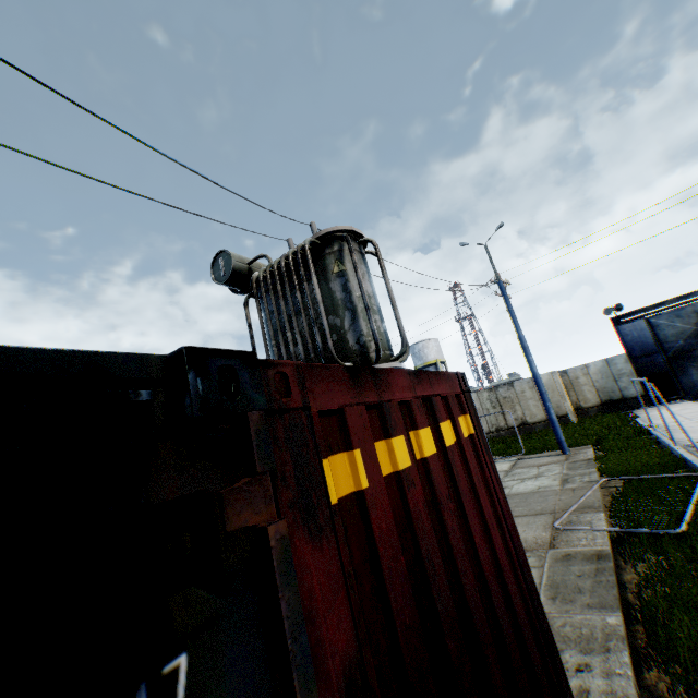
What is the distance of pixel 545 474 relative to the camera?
11.5 metres

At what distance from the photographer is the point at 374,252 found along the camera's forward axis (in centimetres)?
732

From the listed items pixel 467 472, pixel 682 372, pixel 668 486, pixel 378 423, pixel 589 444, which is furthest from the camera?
pixel 682 372

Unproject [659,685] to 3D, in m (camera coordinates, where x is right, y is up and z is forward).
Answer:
(2.89, -3.14, 3.25)

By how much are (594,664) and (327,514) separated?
13.8 ft

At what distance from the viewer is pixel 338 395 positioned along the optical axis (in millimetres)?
1539

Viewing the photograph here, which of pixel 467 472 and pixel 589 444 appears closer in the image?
pixel 467 472

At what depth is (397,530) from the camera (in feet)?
5.26

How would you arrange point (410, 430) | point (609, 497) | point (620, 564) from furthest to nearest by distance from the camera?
point (609, 497) > point (620, 564) > point (410, 430)

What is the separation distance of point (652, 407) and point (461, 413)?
25.6 metres

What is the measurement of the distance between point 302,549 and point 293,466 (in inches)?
9.7

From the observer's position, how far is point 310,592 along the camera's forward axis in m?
1.04

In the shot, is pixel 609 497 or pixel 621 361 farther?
pixel 621 361

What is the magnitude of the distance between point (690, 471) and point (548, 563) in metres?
5.48

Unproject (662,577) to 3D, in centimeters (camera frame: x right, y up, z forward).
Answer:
(418, -305, 465)

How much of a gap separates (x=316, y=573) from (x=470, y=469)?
1827mm

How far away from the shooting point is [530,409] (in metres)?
23.0

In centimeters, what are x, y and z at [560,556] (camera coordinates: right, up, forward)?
(349, -344, 578)

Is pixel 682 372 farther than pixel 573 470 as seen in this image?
Yes

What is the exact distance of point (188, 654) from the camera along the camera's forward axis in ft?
2.46

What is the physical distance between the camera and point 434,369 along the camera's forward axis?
4544 centimetres

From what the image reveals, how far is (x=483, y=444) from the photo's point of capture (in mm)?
3037

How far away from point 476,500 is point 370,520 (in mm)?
1452
